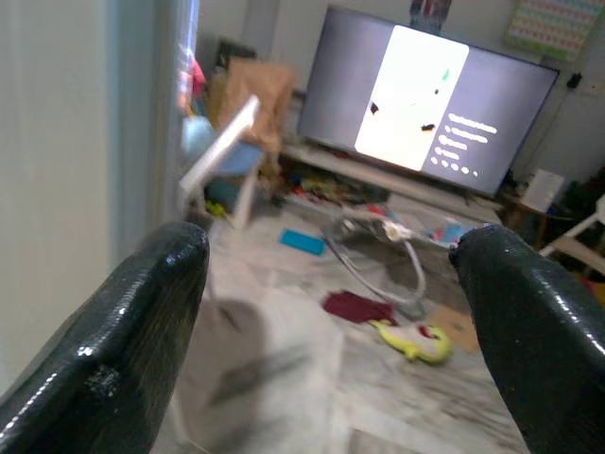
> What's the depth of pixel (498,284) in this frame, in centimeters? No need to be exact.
8 cm
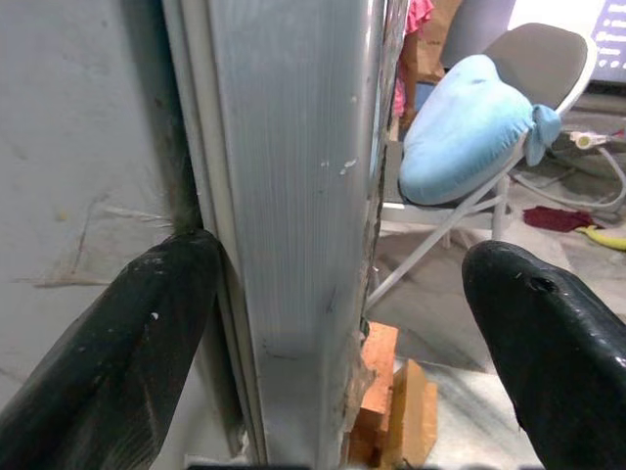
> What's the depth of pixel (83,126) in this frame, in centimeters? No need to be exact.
8 cm
